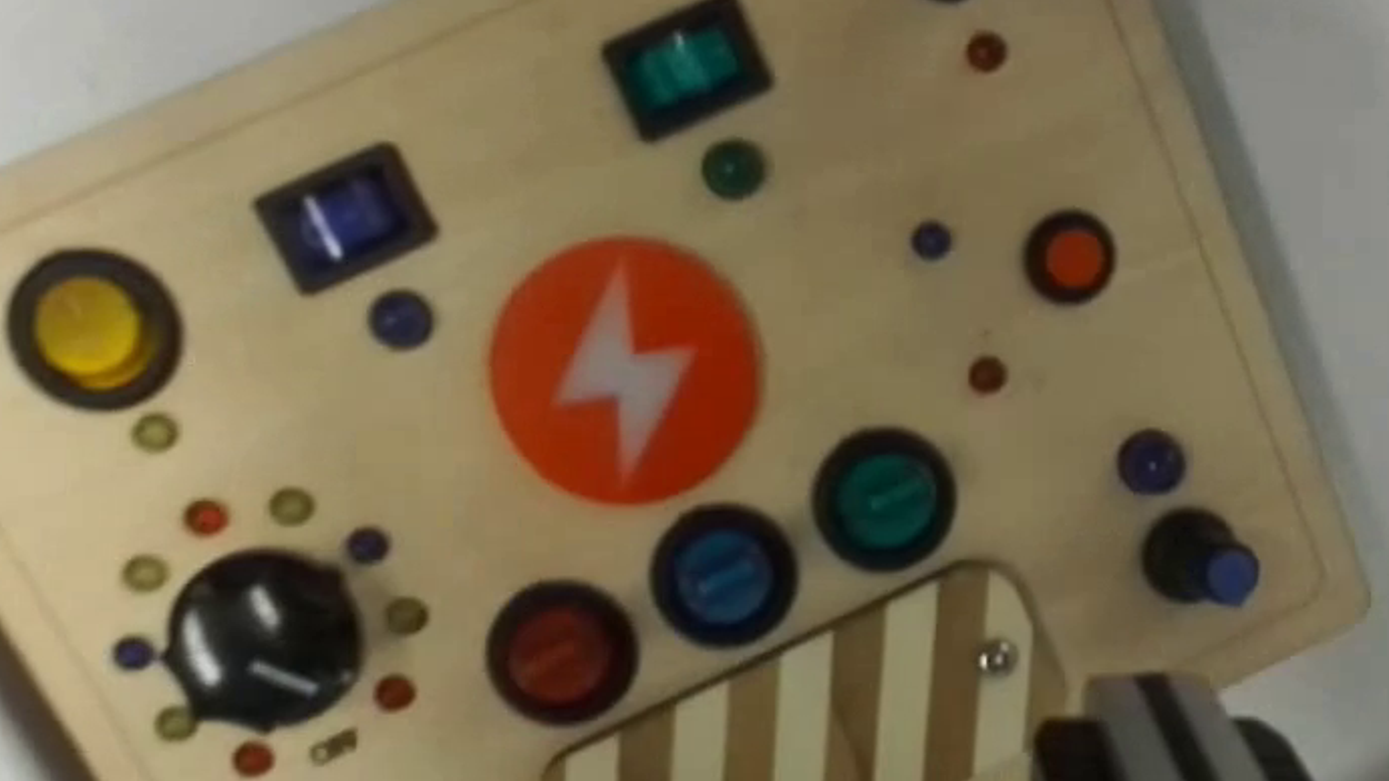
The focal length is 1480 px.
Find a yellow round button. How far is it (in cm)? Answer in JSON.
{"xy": [89, 323], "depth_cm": 20.5}
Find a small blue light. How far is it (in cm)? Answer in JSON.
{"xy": [401, 313], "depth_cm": 21.1}
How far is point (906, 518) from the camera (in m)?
0.227
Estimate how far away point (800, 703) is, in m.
0.226
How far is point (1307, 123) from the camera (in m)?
0.259
